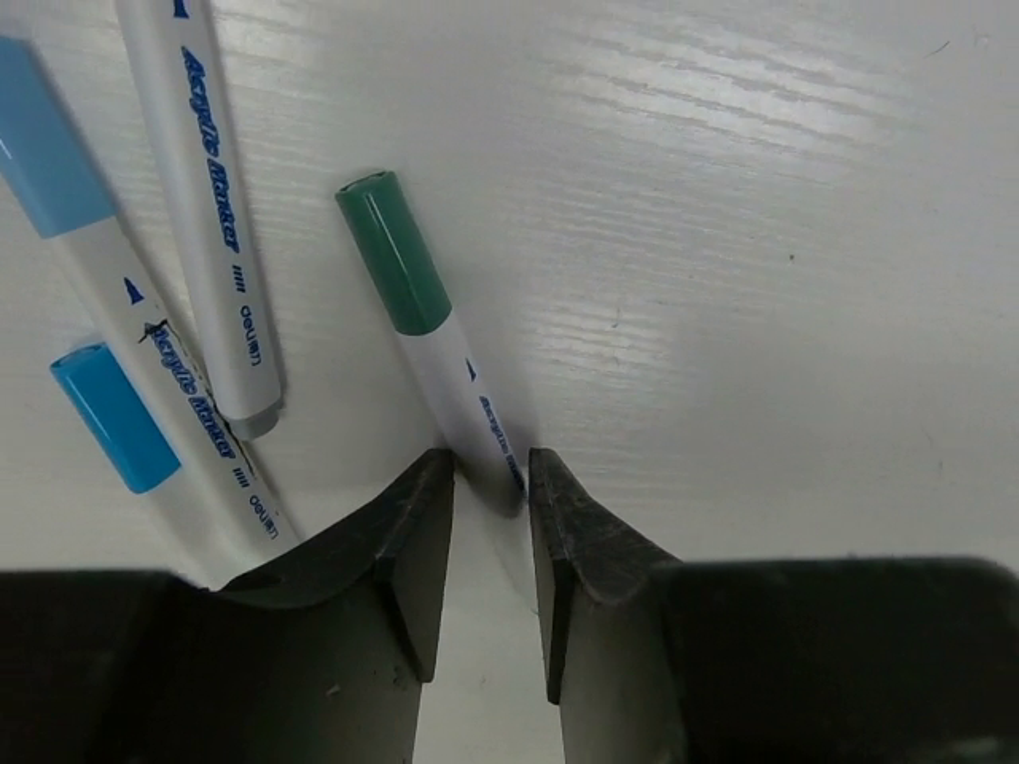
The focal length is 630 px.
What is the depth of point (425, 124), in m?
0.115
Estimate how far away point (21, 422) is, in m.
0.128
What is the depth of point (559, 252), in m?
0.129
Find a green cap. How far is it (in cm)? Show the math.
Position in the image: (373, 202)
Endpoints: (362, 178), (431, 332)
Size in the image = sqrt((431 - 362)**2 + (332 - 178)**2) = 169 px
Actual size ~ 3.2 cm
Depth = focal length * actual size / size in the image = 630 * 3.2 / 169 = 11.9 cm
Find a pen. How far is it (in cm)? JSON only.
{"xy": [167, 32], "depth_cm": 9.7}
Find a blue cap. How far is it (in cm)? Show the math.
Position in the image: (89, 374)
Endpoints: (74, 352), (160, 481)
Size in the image = sqrt((160 - 74)**2 + (481 - 352)**2) = 155 px
Actual size ~ 3.0 cm
Depth = focal length * actual size / size in the image = 630 * 3.0 / 155 = 12.2 cm
